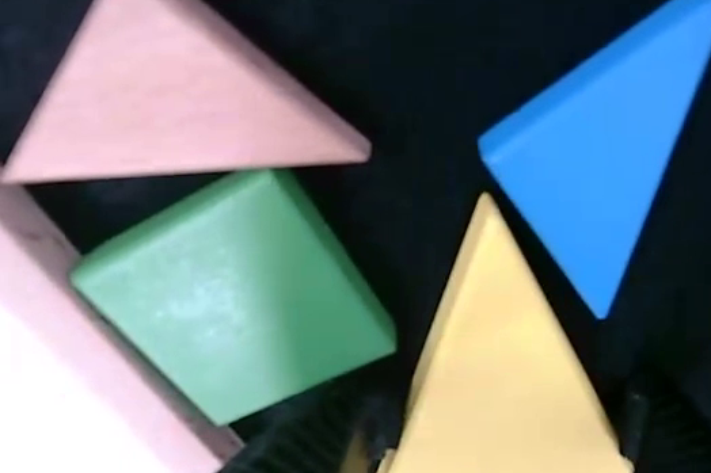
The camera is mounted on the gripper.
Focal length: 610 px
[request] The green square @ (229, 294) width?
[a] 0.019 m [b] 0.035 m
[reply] [b]
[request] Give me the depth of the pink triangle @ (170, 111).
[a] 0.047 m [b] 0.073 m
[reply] [b]
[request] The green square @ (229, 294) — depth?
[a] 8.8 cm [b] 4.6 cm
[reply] [a]
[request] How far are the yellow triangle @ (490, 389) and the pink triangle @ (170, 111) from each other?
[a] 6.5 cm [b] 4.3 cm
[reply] [a]
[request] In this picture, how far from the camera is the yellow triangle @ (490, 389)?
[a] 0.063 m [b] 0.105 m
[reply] [b]
